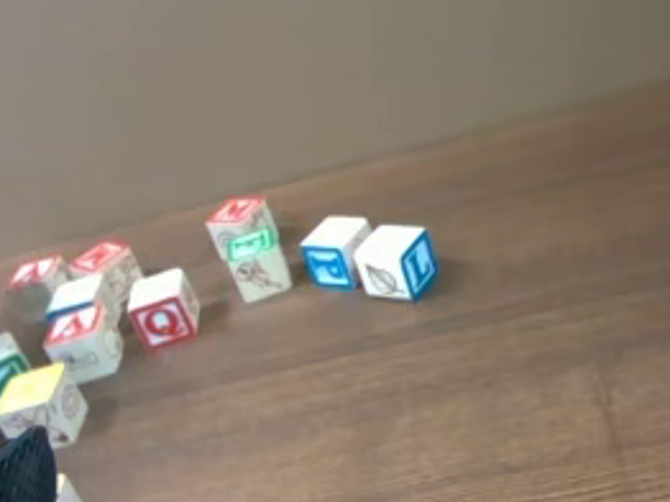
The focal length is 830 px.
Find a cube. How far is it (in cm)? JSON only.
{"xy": [397, 265], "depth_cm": 44.5}
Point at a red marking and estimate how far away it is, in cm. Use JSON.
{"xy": [108, 252], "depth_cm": 53.3}
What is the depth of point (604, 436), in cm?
33.6
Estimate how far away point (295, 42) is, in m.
0.592
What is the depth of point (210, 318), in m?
0.491
